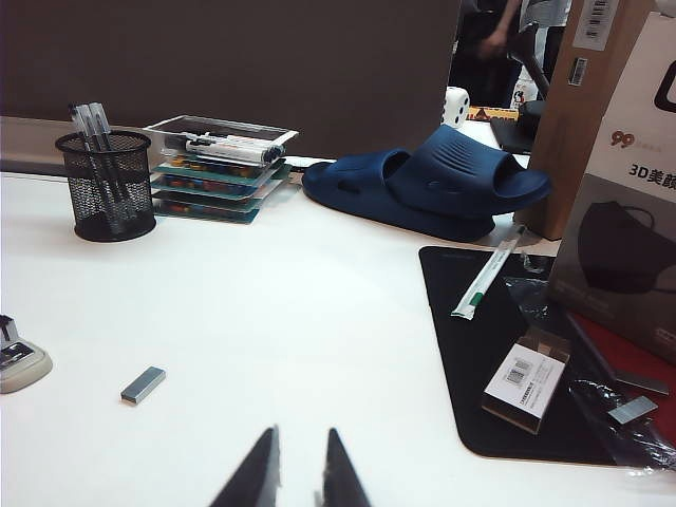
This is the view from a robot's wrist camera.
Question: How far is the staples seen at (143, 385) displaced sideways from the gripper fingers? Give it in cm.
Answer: Left: 13.0 cm.

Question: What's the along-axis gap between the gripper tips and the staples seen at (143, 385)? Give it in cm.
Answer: 16.5 cm.

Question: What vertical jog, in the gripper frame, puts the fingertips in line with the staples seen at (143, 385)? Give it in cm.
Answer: Down: 16.4 cm.

